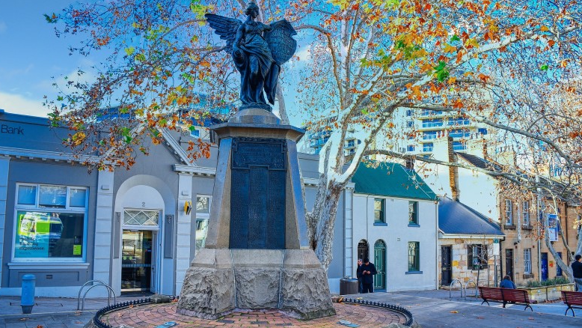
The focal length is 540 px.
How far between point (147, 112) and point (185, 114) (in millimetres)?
3167

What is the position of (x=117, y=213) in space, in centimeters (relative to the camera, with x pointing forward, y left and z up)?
(1852, 592, -170)

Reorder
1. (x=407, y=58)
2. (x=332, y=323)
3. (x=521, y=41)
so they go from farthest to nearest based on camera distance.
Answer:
(x=521, y=41), (x=407, y=58), (x=332, y=323)

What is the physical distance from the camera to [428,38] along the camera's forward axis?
14.6 metres

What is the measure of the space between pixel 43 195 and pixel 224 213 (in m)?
10.8

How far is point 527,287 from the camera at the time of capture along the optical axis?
25.7 metres

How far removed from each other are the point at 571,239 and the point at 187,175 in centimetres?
3493

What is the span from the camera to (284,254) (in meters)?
8.50

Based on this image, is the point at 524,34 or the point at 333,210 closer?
the point at 524,34

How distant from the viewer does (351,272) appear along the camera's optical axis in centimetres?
2512

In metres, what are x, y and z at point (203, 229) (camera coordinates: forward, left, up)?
(20.72, 3.33, -2.50)

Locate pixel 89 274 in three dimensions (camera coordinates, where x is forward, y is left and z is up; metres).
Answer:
(17.32, 6.44, -3.53)

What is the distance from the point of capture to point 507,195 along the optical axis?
2872 cm

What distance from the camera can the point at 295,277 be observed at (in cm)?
810

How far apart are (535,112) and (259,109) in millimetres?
9047

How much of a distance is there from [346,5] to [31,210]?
1124 cm

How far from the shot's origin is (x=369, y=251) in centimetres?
2667

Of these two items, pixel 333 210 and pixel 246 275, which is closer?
pixel 246 275

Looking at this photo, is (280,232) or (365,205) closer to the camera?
(280,232)

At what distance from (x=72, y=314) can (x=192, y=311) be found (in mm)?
5567

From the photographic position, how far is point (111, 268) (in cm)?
1783

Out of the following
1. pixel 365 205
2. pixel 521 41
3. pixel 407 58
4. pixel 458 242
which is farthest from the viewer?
pixel 458 242

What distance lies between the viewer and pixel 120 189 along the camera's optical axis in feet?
60.8
